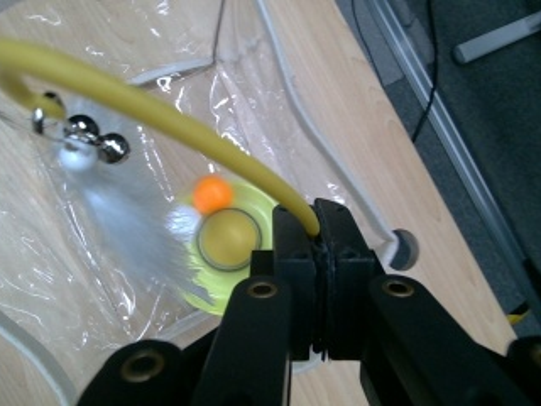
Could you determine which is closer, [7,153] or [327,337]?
[327,337]

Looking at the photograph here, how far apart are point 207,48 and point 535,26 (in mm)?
1578

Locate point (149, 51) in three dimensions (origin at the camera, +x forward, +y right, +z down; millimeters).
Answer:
(391, -128, -161)

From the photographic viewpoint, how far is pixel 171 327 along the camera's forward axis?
1.186 feet

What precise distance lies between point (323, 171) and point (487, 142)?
3.846ft

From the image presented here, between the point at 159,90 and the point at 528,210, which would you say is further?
the point at 528,210

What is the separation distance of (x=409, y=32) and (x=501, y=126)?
48.5cm

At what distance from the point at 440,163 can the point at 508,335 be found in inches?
36.22

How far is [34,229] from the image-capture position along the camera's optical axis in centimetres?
34.7

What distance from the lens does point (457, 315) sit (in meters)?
0.444

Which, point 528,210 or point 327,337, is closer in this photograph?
point 327,337

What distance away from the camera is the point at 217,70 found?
1.332ft

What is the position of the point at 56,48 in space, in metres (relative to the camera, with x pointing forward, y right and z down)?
(0.371, -0.215, -0.156)

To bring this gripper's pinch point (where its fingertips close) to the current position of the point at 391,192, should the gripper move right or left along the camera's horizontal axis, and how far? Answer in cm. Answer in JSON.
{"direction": "right", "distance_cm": 13.5}

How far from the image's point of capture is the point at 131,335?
35.6cm

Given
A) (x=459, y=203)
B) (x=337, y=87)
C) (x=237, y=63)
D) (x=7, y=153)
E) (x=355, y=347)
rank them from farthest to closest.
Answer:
(x=459, y=203)
(x=337, y=87)
(x=237, y=63)
(x=7, y=153)
(x=355, y=347)

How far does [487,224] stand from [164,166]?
4.119 ft

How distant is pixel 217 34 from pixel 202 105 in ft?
0.281

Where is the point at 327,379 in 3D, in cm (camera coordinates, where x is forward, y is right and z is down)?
(39.7, 6.2, 19.2)

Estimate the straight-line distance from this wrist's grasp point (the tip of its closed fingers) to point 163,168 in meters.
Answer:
0.298

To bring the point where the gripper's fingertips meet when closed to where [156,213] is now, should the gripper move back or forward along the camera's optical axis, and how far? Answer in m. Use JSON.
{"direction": "forward", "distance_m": 0.257}

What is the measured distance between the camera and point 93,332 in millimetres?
349

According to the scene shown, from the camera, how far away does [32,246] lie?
345 millimetres

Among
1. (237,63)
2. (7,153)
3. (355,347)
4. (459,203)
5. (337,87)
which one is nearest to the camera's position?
(355,347)

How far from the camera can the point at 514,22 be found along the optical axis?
1.393m

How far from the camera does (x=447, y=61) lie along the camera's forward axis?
52.07 inches

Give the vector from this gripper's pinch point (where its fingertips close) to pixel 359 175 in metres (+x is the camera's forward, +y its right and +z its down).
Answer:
(0.321, 0.094, -0.040)
